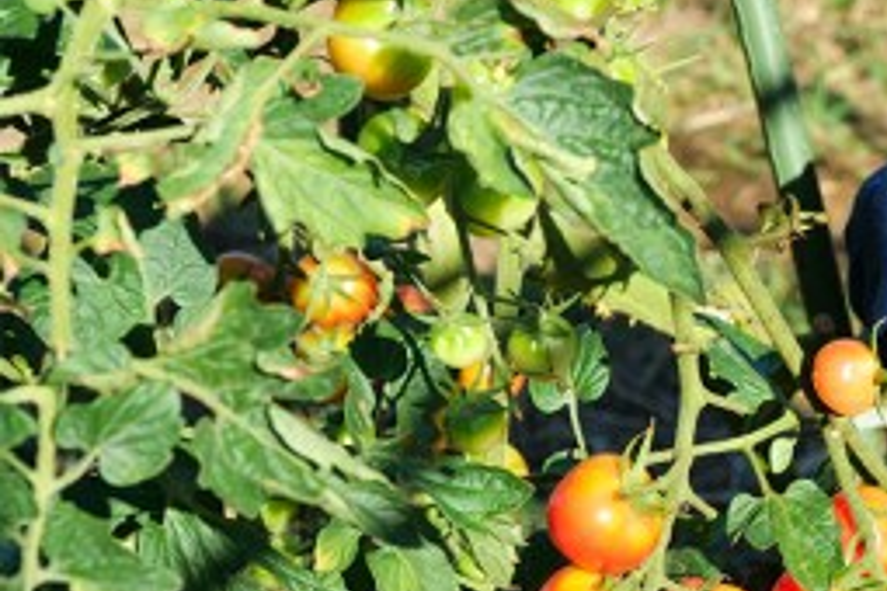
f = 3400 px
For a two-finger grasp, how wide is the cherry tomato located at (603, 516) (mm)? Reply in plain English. 31mm
